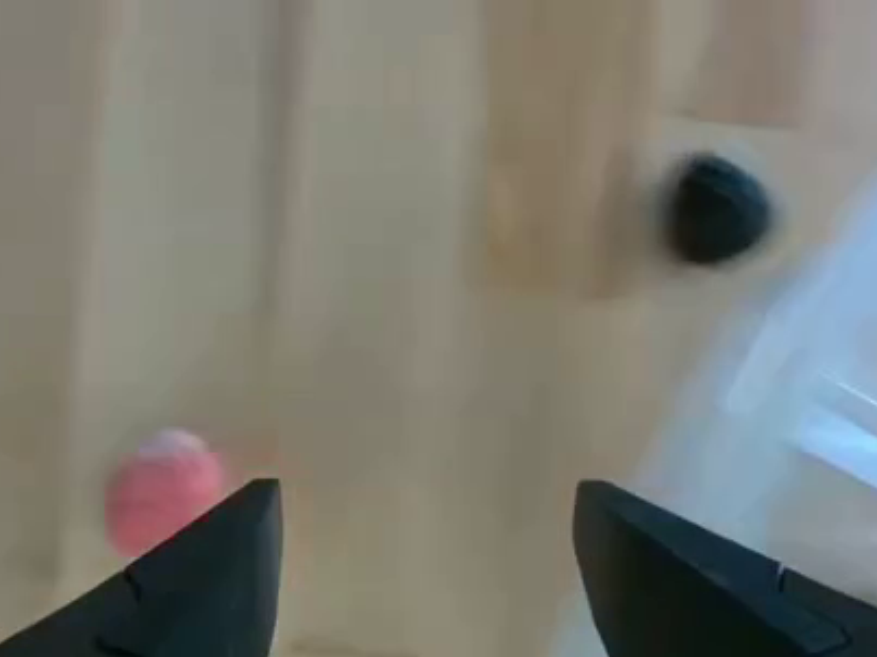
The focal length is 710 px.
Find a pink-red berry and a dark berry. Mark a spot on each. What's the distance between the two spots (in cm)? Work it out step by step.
Pink-red berry: pixel (159, 490), depth: about 17.2 cm
Dark berry: pixel (712, 207), depth: about 18.0 cm
Offset across the image: about 15.5 cm
Depth offset = 18.0 - 17.2 = 0.8 cm
Straight-line distance = sqrt(offset across the image^2 + depth offset^2) = sqrt(15.5^2 + 0.8^2) = 15.5 cm
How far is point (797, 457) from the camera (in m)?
0.182
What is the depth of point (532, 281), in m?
0.178
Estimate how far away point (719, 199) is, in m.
0.180
